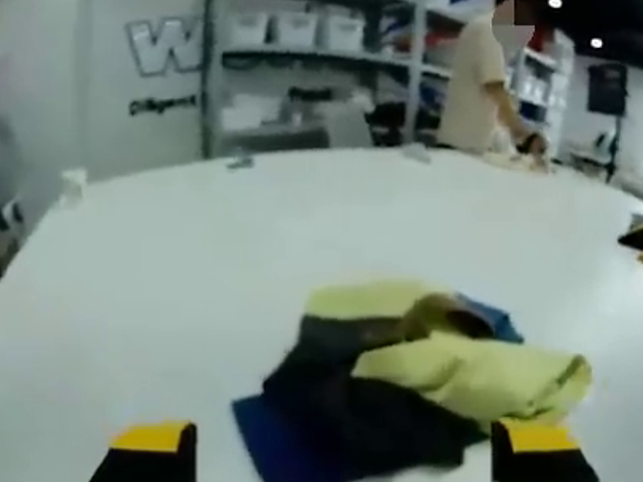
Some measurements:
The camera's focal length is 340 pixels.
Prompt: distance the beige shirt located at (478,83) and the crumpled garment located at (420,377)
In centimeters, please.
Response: 150.4 cm

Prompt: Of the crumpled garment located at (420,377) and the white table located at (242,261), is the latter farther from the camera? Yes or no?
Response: yes

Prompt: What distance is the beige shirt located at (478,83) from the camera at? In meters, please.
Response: 1.300 m

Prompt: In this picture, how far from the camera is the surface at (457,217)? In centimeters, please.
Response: 62.7 cm

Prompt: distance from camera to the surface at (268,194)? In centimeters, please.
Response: 68.5 cm

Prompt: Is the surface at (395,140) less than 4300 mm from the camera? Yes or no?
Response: yes

